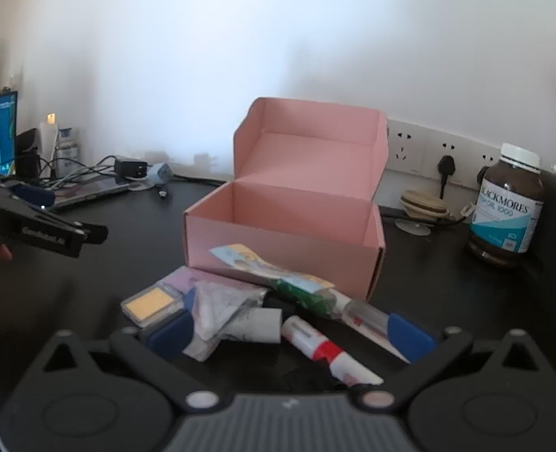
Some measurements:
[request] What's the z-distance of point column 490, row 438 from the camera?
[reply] 1.4 inches.
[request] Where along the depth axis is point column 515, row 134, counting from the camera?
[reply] 16.4 inches.
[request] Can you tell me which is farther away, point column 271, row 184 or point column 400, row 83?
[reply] Point column 400, row 83.
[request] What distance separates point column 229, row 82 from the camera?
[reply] 20.6 inches.
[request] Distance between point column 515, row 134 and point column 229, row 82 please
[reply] 22.0 inches.
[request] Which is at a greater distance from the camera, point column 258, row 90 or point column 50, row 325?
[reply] Point column 258, row 90.
